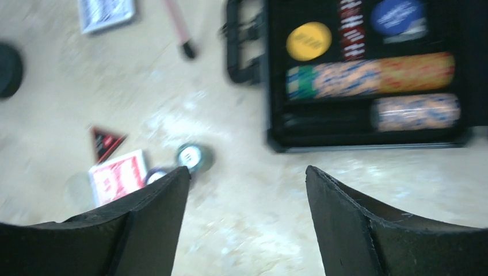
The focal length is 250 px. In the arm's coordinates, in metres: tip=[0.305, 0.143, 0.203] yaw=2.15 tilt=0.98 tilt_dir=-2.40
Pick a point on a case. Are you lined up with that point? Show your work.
Case: pixel (319, 123)
Going straight down, the gripper lands at: (281, 182)
Offset right in the picture ≈ 0.052 m
Offset up in the picture ≈ 0.072 m
Picture right, in the arm's axes = (cos(yaw), sin(yaw)) = (cos(2.15), sin(2.15)) = (-0.547, 0.837)
Picture up, in the arm's axes = (-sin(yaw), cos(yaw)) = (-0.837, -0.547)
Move = offset right × picture right + offset up × picture up = 0.052 × (-0.547, 0.837) + 0.072 × (-0.837, -0.547) = (-0.089, 0.004) m
New position = tip + move = (0.305, 0.143) + (-0.089, 0.004) = (0.216, 0.147) m
Distance to move = √((-0.089)² + 0.004²) = 0.089 m
Lined up (within 0.02 m)? 0.089 ≥ 0.02, so no
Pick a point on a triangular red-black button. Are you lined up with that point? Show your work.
Triangular red-black button: pixel (107, 140)
Going straight down, the gripper lands at: (281, 182)
Offset right in the picture ≈ -0.267 m
Offset up in the picture ≈ 0.065 m
Picture right, in the arm's axes = (cos(yaw), sin(yaw)) = (cos(2.15), sin(2.15)) = (-0.547, 0.837)
Picture up, in the arm's axes = (-sin(yaw), cos(yaw)) = (-0.837, -0.547)
Move = offset right × picture right + offset up × picture up = -0.267 × (-0.547, 0.837) + 0.065 × (-0.837, -0.547) = (0.092, -0.259) m
New position = tip + move = (0.305, 0.143) + (0.092, -0.259) = (0.397, -0.116) m
Distance to move = √(0.092² + (-0.259)²) = 0.275 m
Lined up (within 0.02 m)? 0.275 ≥ 0.02, so no
